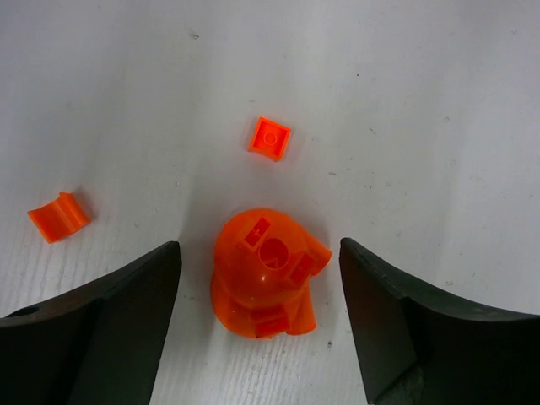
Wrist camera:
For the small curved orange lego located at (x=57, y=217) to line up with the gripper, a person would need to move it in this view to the right.
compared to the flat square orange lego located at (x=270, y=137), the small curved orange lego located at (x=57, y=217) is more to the left in this shot.
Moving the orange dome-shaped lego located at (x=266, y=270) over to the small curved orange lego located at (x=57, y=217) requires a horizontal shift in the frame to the left.
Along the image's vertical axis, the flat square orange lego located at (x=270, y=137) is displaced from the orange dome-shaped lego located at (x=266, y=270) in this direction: up.
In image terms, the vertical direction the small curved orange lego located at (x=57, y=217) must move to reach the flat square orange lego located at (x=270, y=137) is up.
